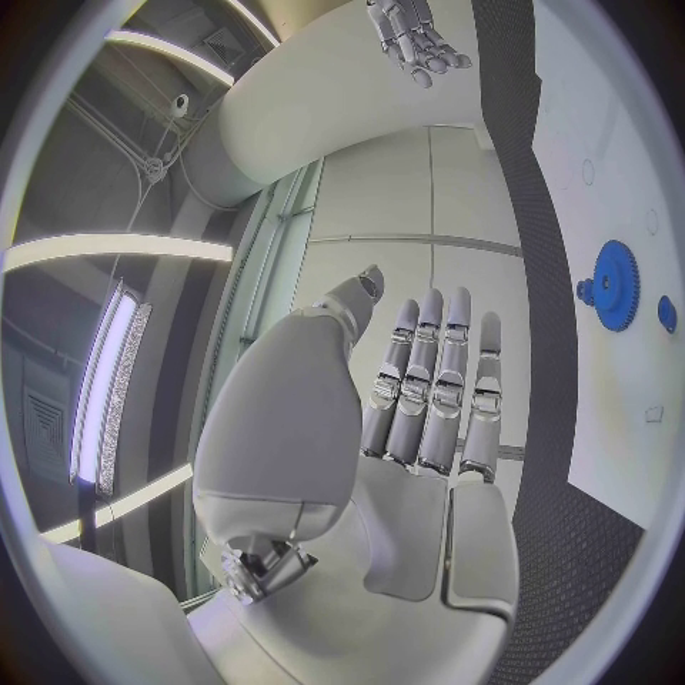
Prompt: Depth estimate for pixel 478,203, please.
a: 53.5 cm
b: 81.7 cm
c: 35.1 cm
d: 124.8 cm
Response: b

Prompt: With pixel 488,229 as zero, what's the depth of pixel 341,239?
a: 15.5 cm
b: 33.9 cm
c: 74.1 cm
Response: b

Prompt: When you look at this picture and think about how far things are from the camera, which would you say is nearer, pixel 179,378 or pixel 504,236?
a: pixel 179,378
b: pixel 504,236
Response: b

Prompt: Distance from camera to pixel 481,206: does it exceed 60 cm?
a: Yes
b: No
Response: a

